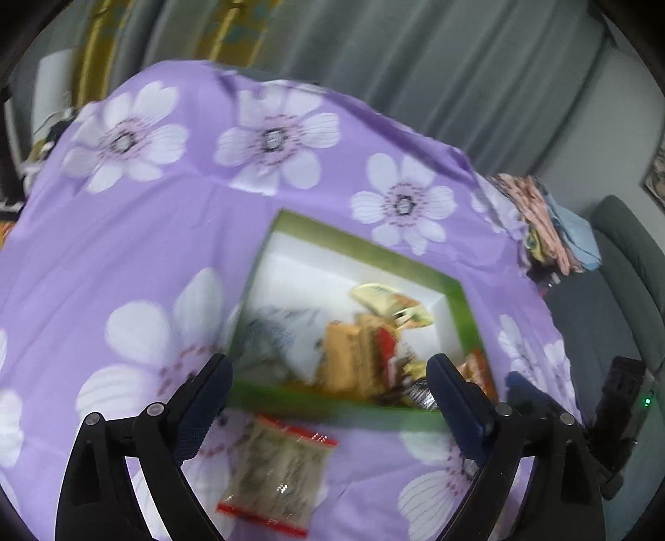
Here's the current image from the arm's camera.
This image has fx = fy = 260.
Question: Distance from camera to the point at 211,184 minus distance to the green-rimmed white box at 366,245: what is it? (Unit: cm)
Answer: Approximately 6.2 cm

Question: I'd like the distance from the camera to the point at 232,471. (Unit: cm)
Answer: Approximately 14.5 cm

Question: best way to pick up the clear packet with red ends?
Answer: Grip gently, don't puncture the plastic

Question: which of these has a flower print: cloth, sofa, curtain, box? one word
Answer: Cloth

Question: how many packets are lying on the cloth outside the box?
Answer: There is one packet outside the box.

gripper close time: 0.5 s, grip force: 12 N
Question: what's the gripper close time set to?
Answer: The gripper close time is set to 0.5 s.

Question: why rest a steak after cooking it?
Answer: So it keeps its juices

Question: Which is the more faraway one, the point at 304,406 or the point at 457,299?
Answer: The point at 457,299

